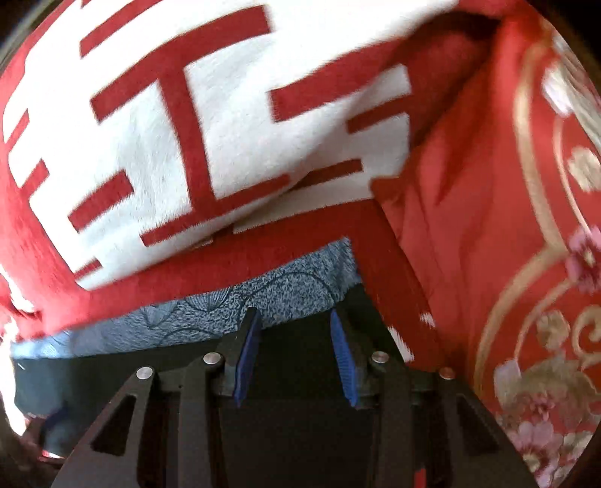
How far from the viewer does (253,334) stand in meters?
0.105

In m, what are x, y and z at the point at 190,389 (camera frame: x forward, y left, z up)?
(0.061, 0.035, -0.044)

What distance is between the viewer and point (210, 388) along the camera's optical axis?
0.066 metres

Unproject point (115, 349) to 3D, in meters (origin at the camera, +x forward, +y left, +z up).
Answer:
(0.141, 0.155, -0.080)

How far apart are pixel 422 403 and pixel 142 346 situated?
0.182 meters

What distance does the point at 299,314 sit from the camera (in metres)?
0.138

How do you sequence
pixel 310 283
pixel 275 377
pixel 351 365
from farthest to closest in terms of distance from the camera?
pixel 310 283 > pixel 275 377 > pixel 351 365

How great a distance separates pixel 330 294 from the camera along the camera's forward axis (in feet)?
0.462

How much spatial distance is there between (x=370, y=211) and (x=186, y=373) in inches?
5.82

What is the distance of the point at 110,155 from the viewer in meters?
0.098

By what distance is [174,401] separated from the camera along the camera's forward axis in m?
0.064

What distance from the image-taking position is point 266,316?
0.456ft

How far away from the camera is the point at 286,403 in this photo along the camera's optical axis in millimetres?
106

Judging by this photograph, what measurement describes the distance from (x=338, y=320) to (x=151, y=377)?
0.287 ft

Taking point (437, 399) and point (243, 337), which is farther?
point (243, 337)

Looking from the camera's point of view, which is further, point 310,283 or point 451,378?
point 310,283

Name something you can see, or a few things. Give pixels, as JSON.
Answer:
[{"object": "red quilt", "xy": [526, 244]}]
